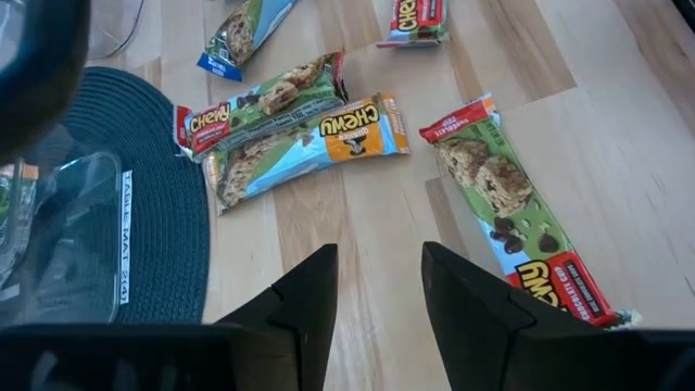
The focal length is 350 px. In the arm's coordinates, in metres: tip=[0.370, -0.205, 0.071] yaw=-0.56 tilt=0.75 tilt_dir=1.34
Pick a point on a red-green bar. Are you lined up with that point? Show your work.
Red-green bar: at (505, 206)
Going straight down, the gripper lands at: (414, 287)
Offset right in the picture ≈ 0.046 m
Offset up in the picture ≈ 0.032 m
Picture right, in the arm's axes = (cos(yaw), sin(yaw)) = (cos(-0.56), sin(-0.56)) = (0.847, -0.531)
Picture up, in the arm's axes = (-sin(yaw), cos(yaw)) = (0.531, 0.847)
Move = offset right × picture right + offset up × picture up = 0.046 × (0.847, -0.531) + 0.032 × (0.531, 0.847) = (0.056, 0.003) m
Target = tip + move = (0.370, -0.205) + (0.056, 0.003) = (0.426, -0.202) m
Distance to move = √(0.056² + 0.003²) = 0.056 m
Lined up (within 0.02 m)? 0.056 ≥ 0.02, so no
